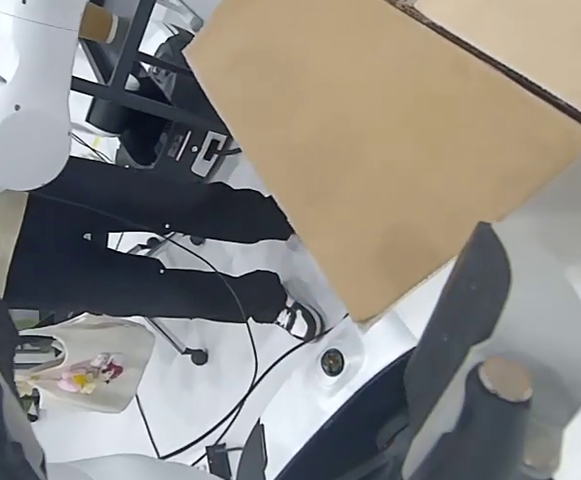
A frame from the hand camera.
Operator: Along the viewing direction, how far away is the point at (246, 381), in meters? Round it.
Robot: Depth: 1.43 m.
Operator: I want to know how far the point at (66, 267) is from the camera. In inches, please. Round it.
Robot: I'd say 37 in.
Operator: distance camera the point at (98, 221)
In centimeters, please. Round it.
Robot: It's roughly 103 cm from the lens.
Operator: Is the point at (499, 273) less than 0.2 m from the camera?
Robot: Yes
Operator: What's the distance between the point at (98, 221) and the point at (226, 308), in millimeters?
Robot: I get 395 mm.
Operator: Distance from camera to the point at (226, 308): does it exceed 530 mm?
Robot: Yes
